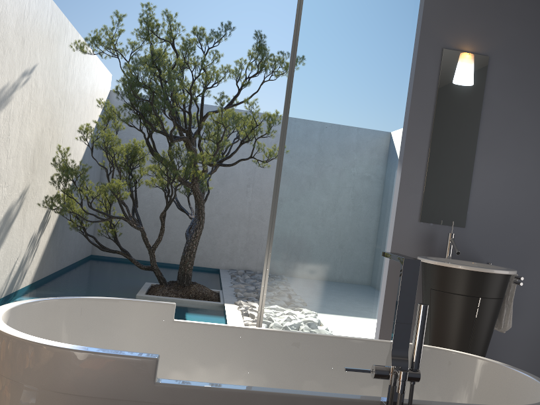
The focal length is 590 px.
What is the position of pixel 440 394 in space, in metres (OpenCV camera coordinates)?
(0.77, 0.87, 2.59)

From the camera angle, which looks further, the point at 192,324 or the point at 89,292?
the point at 89,292

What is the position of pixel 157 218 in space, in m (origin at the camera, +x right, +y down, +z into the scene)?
(-1.91, 0.27, 9.97)

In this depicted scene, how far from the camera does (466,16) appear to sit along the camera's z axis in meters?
4.29

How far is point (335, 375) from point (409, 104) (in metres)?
2.36

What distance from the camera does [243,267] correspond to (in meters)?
10.1

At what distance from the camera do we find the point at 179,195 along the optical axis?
32.8 feet

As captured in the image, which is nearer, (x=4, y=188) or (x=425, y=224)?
(x=425, y=224)

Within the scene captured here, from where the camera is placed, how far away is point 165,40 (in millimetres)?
6403

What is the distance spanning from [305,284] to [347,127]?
1203mm

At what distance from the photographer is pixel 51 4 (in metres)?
6.17

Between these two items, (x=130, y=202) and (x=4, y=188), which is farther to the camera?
(x=130, y=202)

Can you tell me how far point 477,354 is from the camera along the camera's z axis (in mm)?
3688

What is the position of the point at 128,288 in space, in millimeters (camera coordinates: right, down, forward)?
(-1745, 1070, 7260)

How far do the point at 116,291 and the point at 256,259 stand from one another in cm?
355

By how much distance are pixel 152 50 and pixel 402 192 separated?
11.6 feet

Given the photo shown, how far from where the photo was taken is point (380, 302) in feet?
14.1

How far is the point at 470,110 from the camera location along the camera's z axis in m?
4.29

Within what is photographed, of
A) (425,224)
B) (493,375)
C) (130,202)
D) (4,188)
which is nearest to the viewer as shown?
(493,375)

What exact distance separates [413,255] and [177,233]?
6.32 meters

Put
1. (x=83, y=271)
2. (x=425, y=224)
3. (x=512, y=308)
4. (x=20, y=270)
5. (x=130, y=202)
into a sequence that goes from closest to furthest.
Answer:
(x=512, y=308), (x=425, y=224), (x=20, y=270), (x=83, y=271), (x=130, y=202)

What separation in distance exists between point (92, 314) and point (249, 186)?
7715mm

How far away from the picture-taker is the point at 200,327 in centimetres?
255
